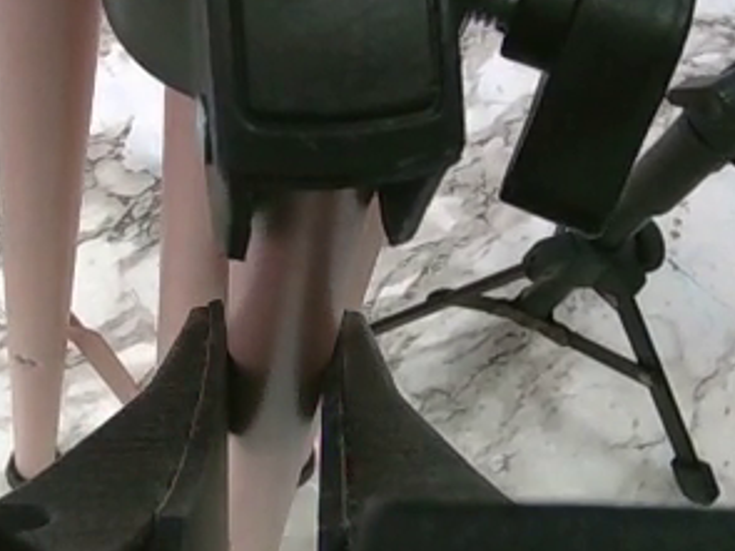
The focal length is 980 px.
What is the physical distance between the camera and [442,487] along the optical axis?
0.08 m

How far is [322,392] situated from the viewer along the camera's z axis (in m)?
0.11

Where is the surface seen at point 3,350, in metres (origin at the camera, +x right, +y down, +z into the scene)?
(-0.141, 0.029, 0.376)

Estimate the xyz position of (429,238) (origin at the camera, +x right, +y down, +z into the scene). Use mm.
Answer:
(27, -17, 437)

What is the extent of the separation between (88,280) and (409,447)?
324 millimetres

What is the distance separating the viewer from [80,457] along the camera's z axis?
90mm

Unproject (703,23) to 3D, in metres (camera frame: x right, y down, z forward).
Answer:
(0.182, -0.137, 0.527)

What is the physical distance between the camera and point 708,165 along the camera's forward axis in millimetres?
288

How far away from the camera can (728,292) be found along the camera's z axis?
46.1cm

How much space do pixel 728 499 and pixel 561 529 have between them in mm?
419

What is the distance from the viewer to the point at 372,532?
0.03 meters

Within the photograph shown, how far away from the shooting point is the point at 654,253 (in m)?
0.36

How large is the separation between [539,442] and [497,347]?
0.141ft

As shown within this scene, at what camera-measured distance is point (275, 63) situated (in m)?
0.07

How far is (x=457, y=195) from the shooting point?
44.9cm
